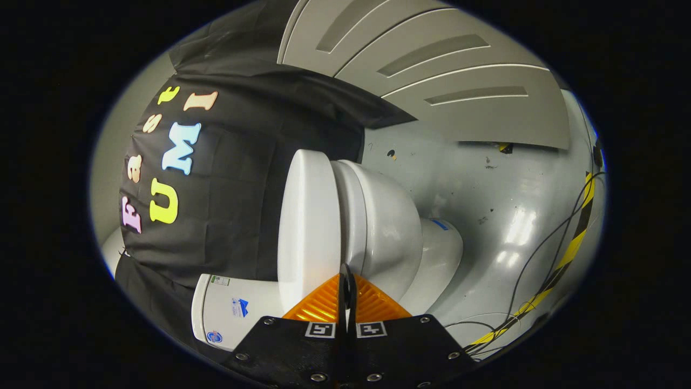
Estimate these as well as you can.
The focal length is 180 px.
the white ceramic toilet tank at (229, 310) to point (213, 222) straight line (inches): 30.8
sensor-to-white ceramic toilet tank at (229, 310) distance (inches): 11.1
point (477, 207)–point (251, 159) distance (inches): 42.7
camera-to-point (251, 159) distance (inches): 34.8
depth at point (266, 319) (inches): 2.5
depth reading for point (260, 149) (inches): 35.2
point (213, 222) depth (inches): 32.7
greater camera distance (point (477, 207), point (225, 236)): point (225, 236)
